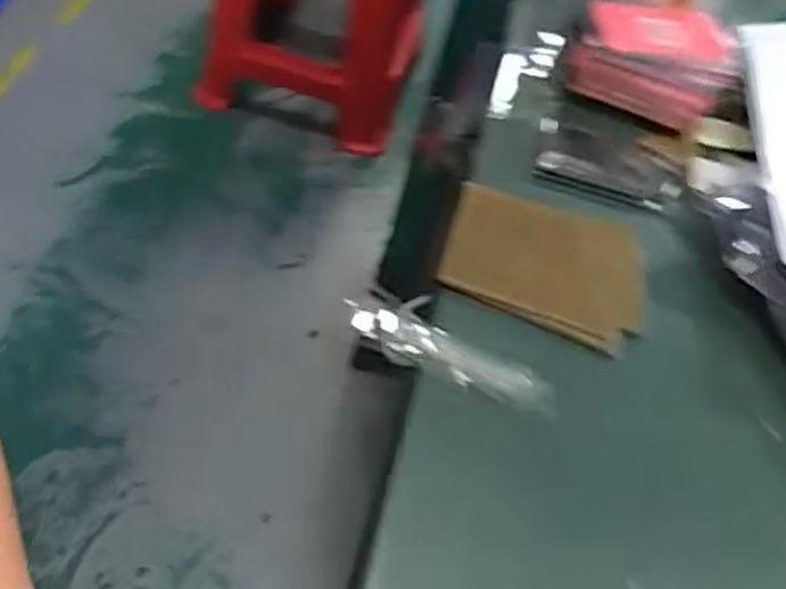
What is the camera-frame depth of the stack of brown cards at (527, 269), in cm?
48.0
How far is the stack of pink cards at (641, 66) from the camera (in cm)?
56.5
